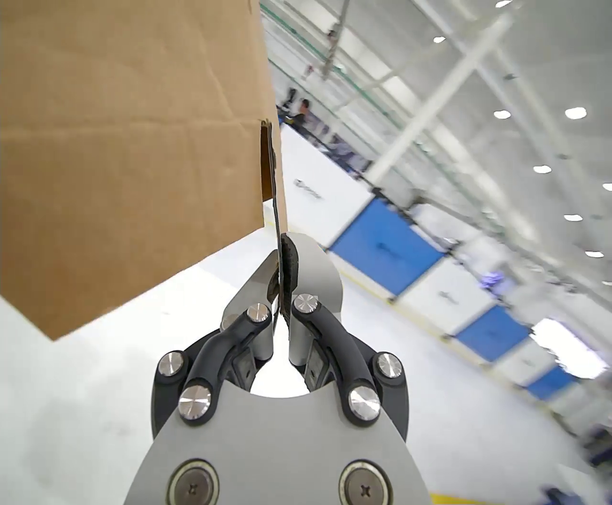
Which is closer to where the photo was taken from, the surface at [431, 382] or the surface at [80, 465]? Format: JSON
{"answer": "surface at [80, 465]"}
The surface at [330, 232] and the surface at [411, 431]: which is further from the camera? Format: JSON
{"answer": "surface at [330, 232]"}
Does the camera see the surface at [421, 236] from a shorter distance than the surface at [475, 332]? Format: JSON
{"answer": true}
